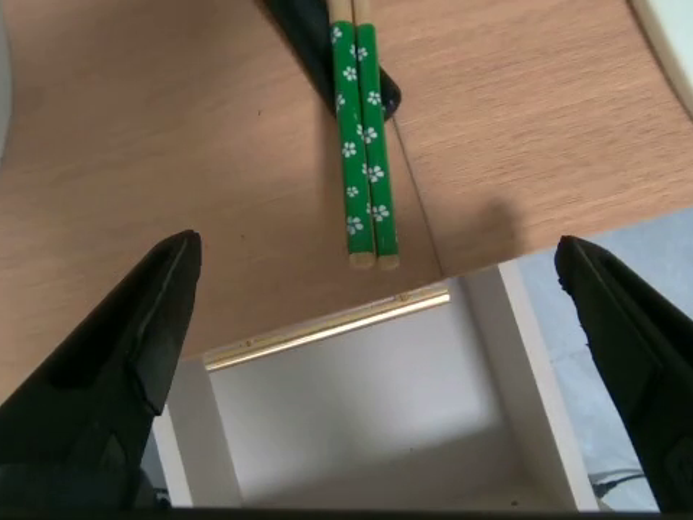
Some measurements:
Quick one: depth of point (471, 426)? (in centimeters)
About 54.8 cm
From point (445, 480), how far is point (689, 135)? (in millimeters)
About 474 mm
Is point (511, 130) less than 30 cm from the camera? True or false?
True
